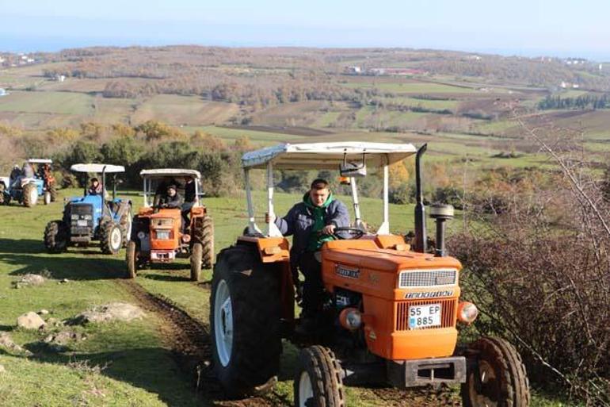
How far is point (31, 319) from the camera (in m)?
10.461
